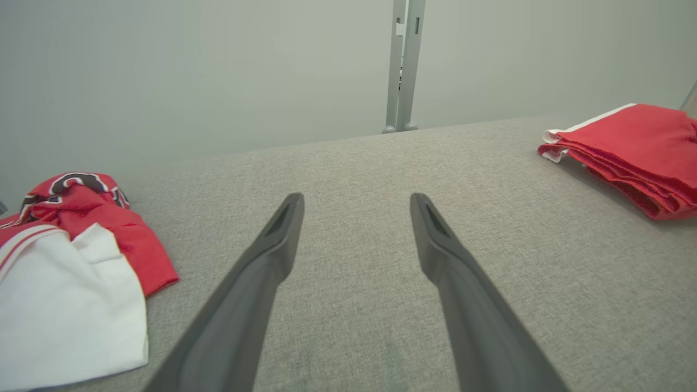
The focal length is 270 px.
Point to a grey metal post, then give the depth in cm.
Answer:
(411, 65), 67.7 cm

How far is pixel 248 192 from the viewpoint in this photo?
27.6 centimetres

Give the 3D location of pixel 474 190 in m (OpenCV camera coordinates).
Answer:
(0.127, 0.003, 0.268)

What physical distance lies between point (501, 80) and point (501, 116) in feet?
0.387

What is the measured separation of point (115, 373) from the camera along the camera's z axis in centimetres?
13.9

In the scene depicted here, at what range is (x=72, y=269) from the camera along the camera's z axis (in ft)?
0.545

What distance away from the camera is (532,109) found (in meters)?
0.856

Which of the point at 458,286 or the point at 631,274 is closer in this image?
the point at 458,286

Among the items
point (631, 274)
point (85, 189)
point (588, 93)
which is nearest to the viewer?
point (631, 274)

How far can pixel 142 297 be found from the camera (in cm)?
17.0

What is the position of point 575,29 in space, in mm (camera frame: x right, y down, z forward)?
(656, -457, 731)

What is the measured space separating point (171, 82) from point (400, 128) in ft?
1.874

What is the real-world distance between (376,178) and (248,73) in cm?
46.0

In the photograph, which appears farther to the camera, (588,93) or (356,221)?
(588,93)

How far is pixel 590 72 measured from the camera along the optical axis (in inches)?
32.68

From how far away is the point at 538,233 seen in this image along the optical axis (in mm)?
219

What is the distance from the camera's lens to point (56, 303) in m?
0.153

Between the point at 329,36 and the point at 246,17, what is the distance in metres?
0.176
